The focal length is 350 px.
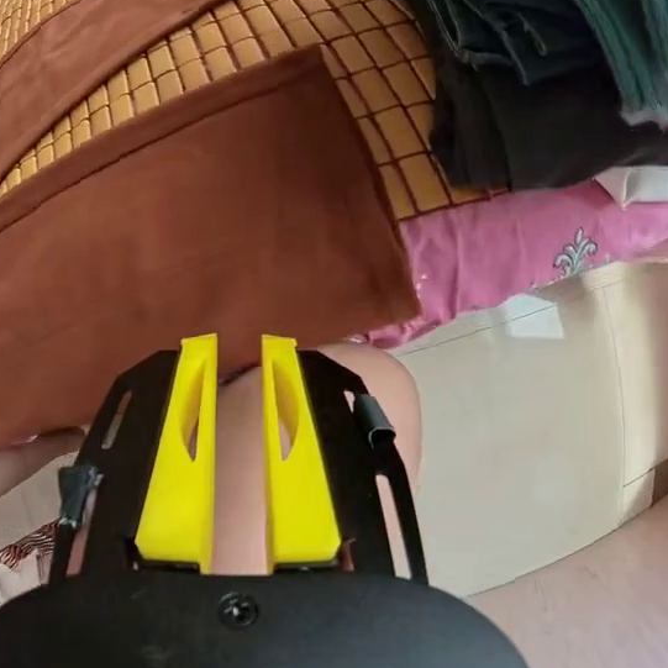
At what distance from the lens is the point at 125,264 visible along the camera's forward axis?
16.9 cm

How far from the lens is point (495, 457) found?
60.9cm

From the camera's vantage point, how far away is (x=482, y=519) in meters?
0.614

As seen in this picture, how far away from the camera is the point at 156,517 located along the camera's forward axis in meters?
0.055

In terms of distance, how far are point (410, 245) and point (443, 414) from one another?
501 millimetres

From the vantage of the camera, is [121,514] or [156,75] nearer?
[121,514]

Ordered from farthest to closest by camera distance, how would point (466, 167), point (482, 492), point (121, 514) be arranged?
point (482, 492)
point (466, 167)
point (121, 514)

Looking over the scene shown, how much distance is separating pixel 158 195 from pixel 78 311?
0.287 feet

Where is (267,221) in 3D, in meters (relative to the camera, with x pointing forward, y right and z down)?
(0.168, -0.032, -0.057)

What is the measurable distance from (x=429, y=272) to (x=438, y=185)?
0.148 feet

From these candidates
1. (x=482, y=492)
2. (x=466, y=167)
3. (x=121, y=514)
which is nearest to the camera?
(x=121, y=514)

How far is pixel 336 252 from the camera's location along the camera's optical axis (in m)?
0.168

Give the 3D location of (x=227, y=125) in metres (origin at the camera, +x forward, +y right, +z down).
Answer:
(0.170, -0.054, -0.120)

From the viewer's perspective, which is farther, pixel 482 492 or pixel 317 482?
pixel 482 492

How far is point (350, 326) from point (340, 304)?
12 mm

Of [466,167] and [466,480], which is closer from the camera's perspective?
[466,167]

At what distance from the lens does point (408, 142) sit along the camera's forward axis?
173 mm

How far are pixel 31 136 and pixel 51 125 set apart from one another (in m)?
0.022

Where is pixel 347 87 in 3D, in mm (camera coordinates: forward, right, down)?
(175, 16, -142)

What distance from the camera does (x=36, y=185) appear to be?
171 millimetres

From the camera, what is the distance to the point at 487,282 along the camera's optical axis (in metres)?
0.191

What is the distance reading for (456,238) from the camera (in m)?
0.175

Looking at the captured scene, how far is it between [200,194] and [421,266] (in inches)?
4.87
